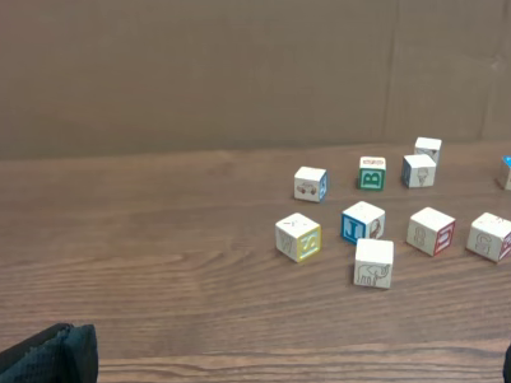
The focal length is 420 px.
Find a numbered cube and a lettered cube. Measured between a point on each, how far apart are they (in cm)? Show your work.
Numbered cube: pixel (297, 228), depth ≈ 38.0 cm
Lettered cube: pixel (492, 234), depth ≈ 36.5 cm
Difference across the image ≈ 17.2 cm
Depth difference = 38.0 − 36.5 = 1.5 cm
Straight-line distance = √(difference across the image² + depth difference²) = √(17.2² + 1.5²) = 17.3 cm
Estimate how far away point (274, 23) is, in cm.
54.9
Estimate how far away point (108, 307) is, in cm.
34.1
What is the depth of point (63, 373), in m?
0.09
